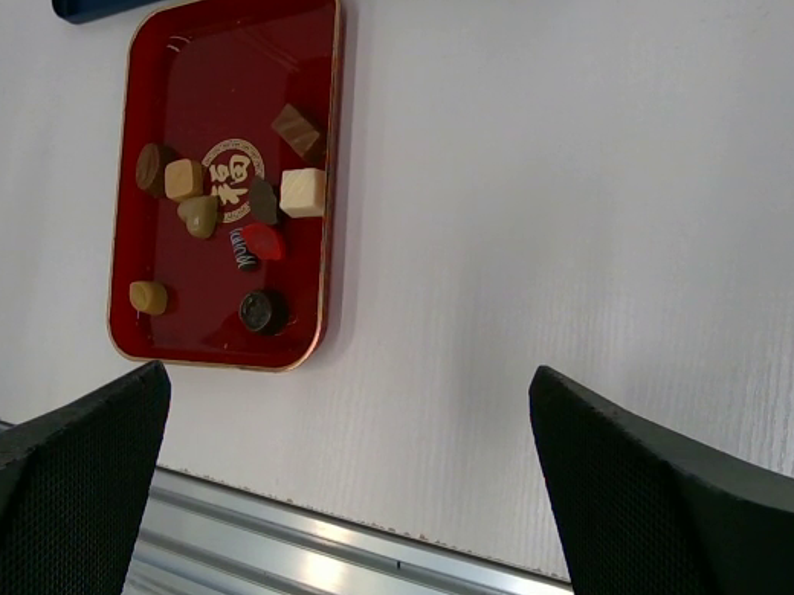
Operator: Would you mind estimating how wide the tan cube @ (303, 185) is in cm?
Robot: 2.6
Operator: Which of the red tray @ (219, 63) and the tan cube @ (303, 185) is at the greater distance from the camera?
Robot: red tray
